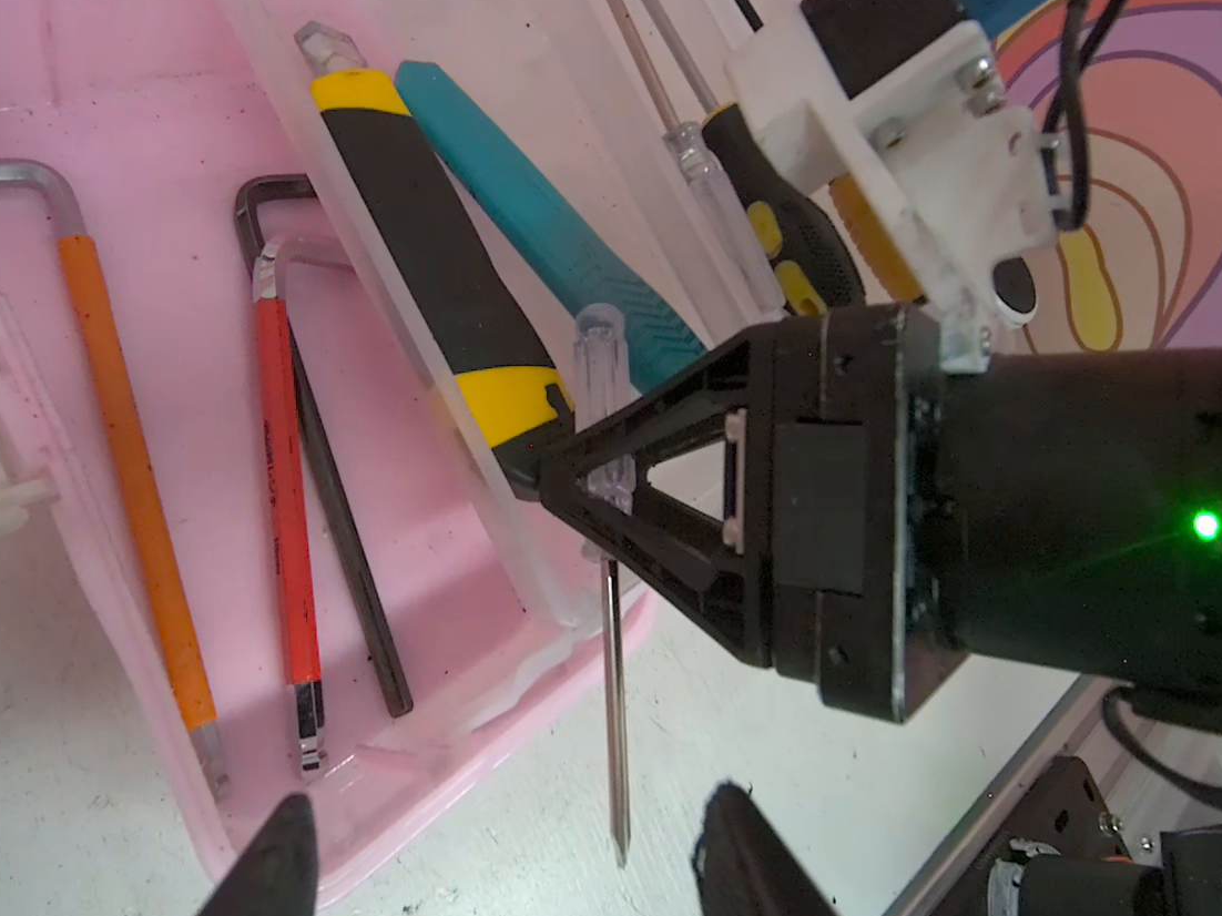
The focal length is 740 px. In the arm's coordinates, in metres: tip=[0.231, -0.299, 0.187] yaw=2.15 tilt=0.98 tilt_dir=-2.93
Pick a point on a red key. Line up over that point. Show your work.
Red key: at (285, 475)
Where the gripper would land: (238, 802)
Error right in the picture ≈ 0.000 m
Error up in the picture ≈ 0.097 m
Picture right, in the arm's axes = (cos(yaw), sin(yaw)) = (cos(2.15), sin(2.15)) = (-0.547, 0.837)
Picture up, in the arm's axes = (-sin(yaw), cos(yaw)) = (-0.837, -0.547)
Move = error right × picture right + error up × picture up = 0.000 × (-0.547, 0.837) + 0.097 × (-0.837, -0.547) = (-0.081, -0.053) m
Goal = tip + move = (0.231, -0.299) + (-0.081, -0.053) = (0.150, -0.352) m
Distance to move = √((-0.081)² + (-0.053)²) = 0.097 m
Lined up before the move (within 0.02 m)? 0.097 ≥ 0.02, so no
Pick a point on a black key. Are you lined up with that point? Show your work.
Black key: at (344, 500)
Where the gripper would land: (238, 802)
Error right in the picture ≈ 0.023 m
Error up in the picture ≈ 0.094 m
Picture right, in the arm's axes = (cos(yaw), sin(yaw)) = (cos(2.15), sin(2.15)) = (-0.547, 0.837)
Picture up, in the arm's axes = (-sin(yaw), cos(yaw)) = (-0.837, -0.547)
Move = error right × picture right + error up × picture up = 0.023 × (-0.547, 0.837) + 0.094 × (-0.837, -0.547) = (-0.091, -0.032) m
Goal = tip + move = (0.231, -0.299) + (-0.091, -0.032) = (0.140, -0.331) m
Distance to move = √((-0.091)² + (-0.032)²) = 0.096 m
Lined up (within 0.02 m)? 0.096 ≥ 0.02, so no
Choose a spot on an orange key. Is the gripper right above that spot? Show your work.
Orange key: at (124, 430)
Where the gripper would land: (238, 802)
Error right in the picture ≈ -0.052 m
Error up in the picture ≈ 0.105 m
Picture right, in the arm's axes = (cos(yaw), sin(yaw)) = (cos(2.15), sin(2.15)) = (-0.547, 0.837)
Picture up, in the arm's axes = (-sin(yaw), cos(yaw)) = (-0.837, -0.547)
Move = error right × picture right + error up × picture up = -0.052 × (-0.547, 0.837) + 0.105 × (-0.837, -0.547) = (-0.059, -0.101) m
Goal = tip + move = (0.231, -0.299) + (-0.059, -0.101) = (0.172, -0.400) m
Distance to move = √((-0.059)² + (-0.101)²) = 0.117 m
Lined up (within 0.02 m)? 0.117 ≥ 0.02, so no
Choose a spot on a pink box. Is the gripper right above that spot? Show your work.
Pink box: at (146, 131)
Where the gripper would land: (238, 802)
Error right in the picture ≈ -0.066 m
Error up in the picture ≈ 0.221 m
Picture right, in the arm's axes = (cos(yaw), sin(yaw)) = (cos(2.15), sin(2.15)) = (-0.547, 0.837)
Picture up, in the arm's axes = (-sin(yaw), cos(yaw)) = (-0.837, -0.547)
Move = error right × picture right + error up × picture up = -0.066 × (-0.547, 0.837) + 0.221 × (-0.837, -0.547) = (-0.149, -0.176) m
Goal = tip + move = (0.231, -0.299) + (-0.149, -0.176) = (0.082, -0.475) m
Distance to move = √((-0.149)² + (-0.176)²) = 0.231 m
Lined up (within 0.02 m)? 0.231 ≥ 0.02, so no
